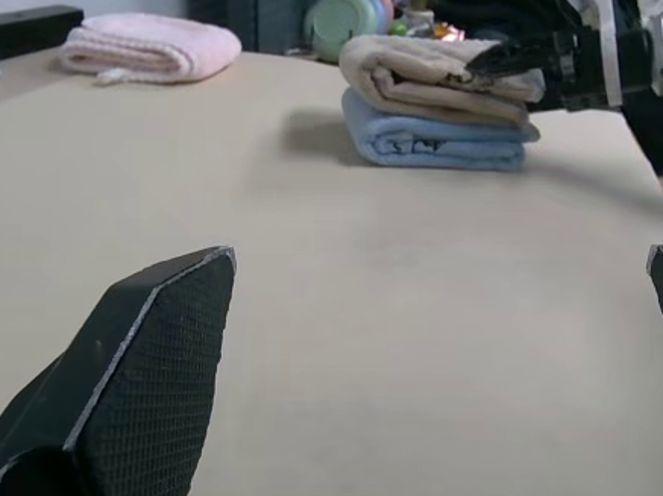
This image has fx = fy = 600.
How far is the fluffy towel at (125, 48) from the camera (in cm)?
64.0
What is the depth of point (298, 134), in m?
0.532
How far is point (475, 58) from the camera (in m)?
0.471
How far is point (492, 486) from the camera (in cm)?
21.3
